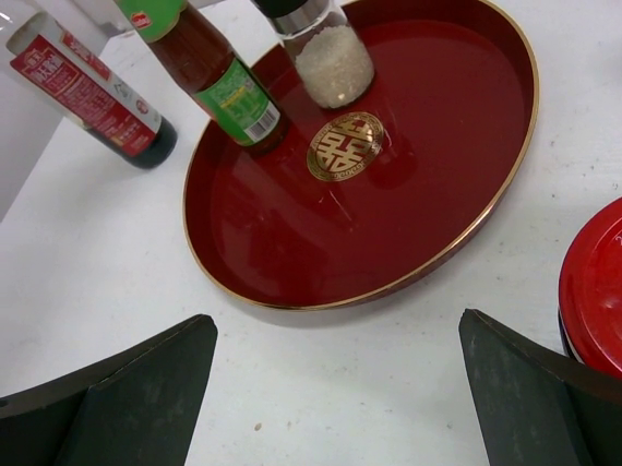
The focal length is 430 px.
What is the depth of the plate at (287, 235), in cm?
31.8
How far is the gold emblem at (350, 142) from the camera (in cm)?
35.8
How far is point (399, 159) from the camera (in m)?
0.326
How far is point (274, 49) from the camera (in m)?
0.422
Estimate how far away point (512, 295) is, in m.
0.253
